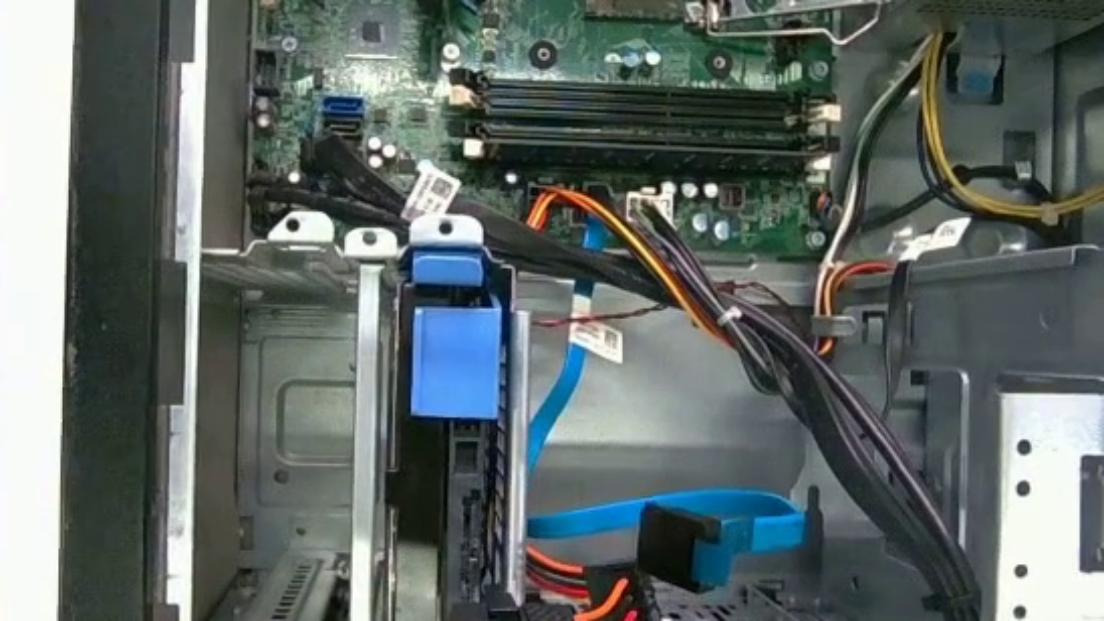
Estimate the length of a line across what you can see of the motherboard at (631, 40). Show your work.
Real span ≈ 24.4 cm
Edges: (259, 26), (835, 49)
Apparent span = √((835 - 259)² + (49 - 26)²) = 576 px
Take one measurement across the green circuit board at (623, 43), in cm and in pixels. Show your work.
Real span ≈ 24.3 cm
Edges: (258, 32), (830, 50)
Apparent span = √((830 - 258)² + (50 - 32)²) = 572 px
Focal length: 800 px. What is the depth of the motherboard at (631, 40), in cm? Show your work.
Depth = focal length × real span / apparent span = 800 × 24.4 / 576 = 33.9 cm
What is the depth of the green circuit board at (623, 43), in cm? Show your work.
Depth = focal length × real span / apparent span = 800 × 24.3 / 572 = 34.0 cm
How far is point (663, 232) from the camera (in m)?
0.297
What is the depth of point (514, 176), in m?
0.324
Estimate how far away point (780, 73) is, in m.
0.341
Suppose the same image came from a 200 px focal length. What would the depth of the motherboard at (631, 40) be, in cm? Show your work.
Depth = focal length × real span / apparent span = 200 × 24.4 / 576 = 8.5 cm
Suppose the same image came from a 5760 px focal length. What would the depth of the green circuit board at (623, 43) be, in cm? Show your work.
Depth = focal length × real span / apparent span = 5760 × 24.3 / 572 = 244.7 cm
